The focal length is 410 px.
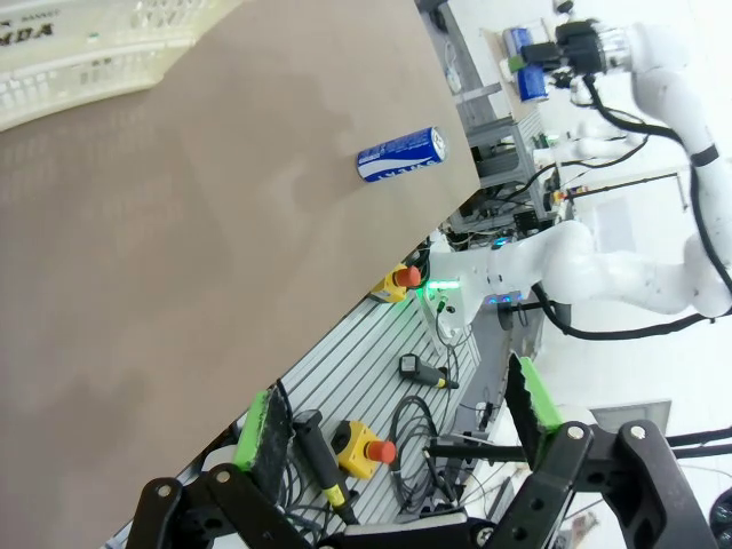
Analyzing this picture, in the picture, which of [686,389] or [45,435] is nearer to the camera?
[45,435]

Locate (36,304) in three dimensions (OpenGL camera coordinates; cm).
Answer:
(-25.5, -1.8, -24.7)

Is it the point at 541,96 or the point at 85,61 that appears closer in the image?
the point at 85,61

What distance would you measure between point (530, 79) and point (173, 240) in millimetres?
572

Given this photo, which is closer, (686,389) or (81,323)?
(81,323)

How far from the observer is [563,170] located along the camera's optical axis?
295.6 cm

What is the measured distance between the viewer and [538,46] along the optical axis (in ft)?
1.753

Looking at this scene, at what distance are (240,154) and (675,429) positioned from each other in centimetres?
367.1

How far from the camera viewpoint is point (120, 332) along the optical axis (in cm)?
30.7

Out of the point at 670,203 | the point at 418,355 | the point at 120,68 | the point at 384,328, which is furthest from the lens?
the point at 670,203

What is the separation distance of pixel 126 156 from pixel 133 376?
0.197 metres

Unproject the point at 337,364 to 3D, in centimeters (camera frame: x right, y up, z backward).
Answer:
(-5.2, -14.8, -73.2)

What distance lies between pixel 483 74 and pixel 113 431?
4.777 m

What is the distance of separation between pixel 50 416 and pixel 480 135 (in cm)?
292.4

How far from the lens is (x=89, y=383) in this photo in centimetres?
27.7

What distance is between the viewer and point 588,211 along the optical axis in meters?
3.242

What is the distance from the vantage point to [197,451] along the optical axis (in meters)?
0.347

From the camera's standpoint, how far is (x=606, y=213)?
3.135m

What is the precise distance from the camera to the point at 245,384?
40.6 centimetres

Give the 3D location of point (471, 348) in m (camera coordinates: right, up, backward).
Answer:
(0.310, -0.197, -1.188)

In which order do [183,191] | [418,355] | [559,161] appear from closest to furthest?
[183,191] < [418,355] < [559,161]

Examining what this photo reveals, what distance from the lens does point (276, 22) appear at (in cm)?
49.5

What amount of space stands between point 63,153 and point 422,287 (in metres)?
0.795
